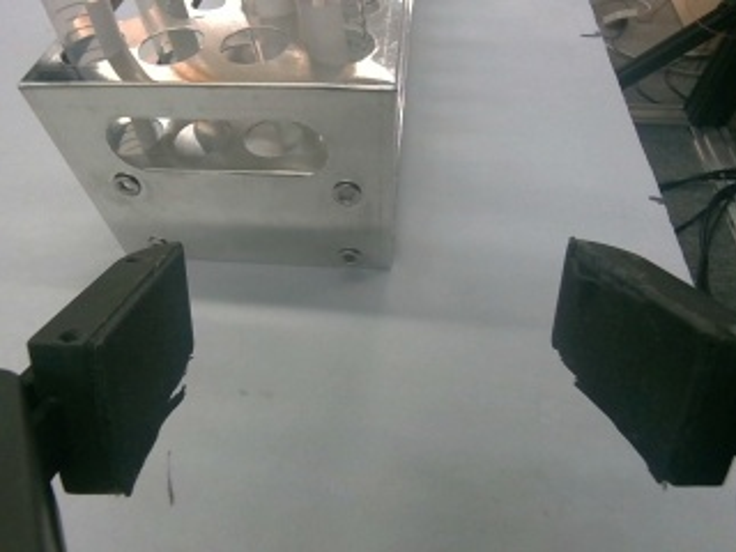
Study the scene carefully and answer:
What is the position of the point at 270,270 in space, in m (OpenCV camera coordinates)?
(-0.036, -0.002, 0.181)

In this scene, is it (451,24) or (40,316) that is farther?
(451,24)

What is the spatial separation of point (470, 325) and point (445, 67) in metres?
0.153

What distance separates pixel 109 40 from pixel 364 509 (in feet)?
0.473

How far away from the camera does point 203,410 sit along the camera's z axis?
0.149 m

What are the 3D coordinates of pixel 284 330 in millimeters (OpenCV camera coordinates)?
(-28, 18, 166)

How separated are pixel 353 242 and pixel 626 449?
101mm

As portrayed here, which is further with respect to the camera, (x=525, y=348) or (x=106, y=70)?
(x=525, y=348)

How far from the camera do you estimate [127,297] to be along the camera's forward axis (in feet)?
0.252

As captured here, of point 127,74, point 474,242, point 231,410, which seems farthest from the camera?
point 474,242

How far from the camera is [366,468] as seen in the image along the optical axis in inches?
5.48

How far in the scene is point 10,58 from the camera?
27.4 centimetres

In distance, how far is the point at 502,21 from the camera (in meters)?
0.285

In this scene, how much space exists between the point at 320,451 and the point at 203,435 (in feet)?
0.116

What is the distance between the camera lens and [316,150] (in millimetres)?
146

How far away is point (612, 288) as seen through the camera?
0.087 meters

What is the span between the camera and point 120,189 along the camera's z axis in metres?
0.156

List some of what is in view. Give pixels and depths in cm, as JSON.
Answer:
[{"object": "metal rack", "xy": [231, 148], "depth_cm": 14.6}]
